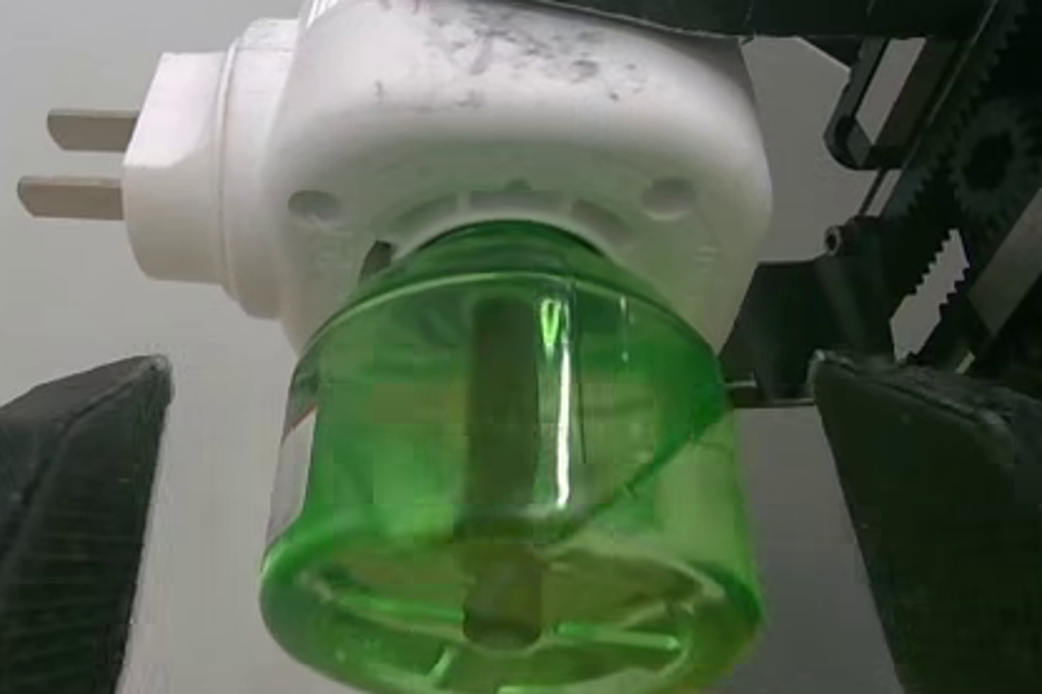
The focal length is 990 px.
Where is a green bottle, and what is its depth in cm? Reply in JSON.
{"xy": [509, 522], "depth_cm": 7.9}
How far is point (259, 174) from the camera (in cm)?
10.0
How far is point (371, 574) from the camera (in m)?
0.085
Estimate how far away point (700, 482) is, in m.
0.086
